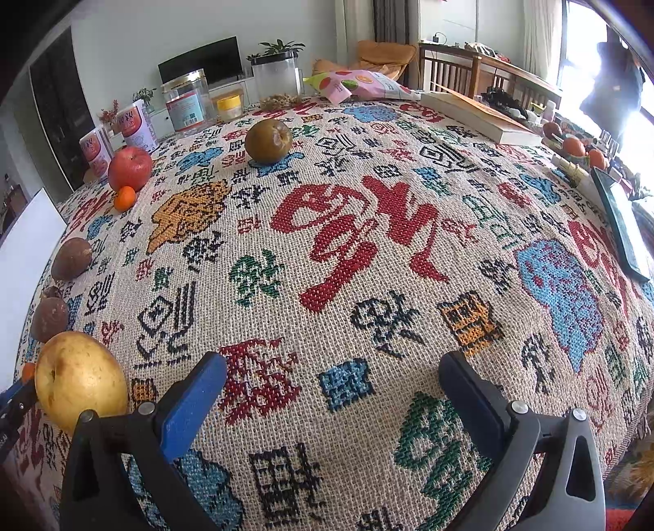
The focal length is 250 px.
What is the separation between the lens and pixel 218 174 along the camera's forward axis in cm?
24.0

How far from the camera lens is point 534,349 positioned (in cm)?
10.5

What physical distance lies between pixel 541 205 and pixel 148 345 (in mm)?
352

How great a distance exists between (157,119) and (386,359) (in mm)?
3050

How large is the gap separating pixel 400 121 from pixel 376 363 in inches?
13.36

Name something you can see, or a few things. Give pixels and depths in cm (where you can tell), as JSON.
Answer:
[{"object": "snack bag", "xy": [360, 84], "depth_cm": 34.7}, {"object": "book", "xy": [482, 117], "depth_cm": 27.3}, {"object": "brown-green pear", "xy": [268, 141], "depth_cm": 20.9}, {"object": "dark tablet", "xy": [621, 225]}]

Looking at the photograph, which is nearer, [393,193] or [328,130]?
[393,193]

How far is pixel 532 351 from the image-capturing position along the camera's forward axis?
10.4 centimetres

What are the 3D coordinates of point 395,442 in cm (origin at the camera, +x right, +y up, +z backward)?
(2.8, -7.0, -9.0)

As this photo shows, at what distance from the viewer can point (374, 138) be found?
263 millimetres

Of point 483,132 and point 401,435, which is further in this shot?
point 483,132

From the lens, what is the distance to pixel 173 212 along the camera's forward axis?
0.673 feet

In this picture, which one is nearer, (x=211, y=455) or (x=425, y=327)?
(x=211, y=455)

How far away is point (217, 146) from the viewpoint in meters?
0.30

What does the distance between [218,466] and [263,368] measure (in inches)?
2.22

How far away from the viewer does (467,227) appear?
165mm

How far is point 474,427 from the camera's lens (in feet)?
0.22

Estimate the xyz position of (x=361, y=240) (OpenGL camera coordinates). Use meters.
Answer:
(0.020, 0.027, -0.162)
